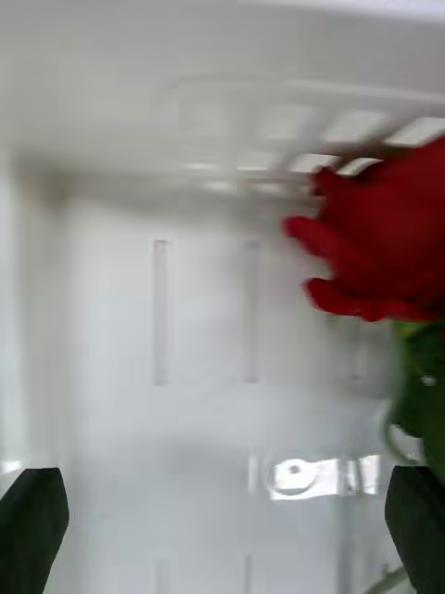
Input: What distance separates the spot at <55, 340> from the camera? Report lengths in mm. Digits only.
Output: 181
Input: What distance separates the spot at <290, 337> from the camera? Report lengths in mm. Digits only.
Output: 198
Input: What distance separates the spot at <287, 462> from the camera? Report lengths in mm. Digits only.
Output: 208
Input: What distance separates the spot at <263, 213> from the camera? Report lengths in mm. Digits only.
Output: 186
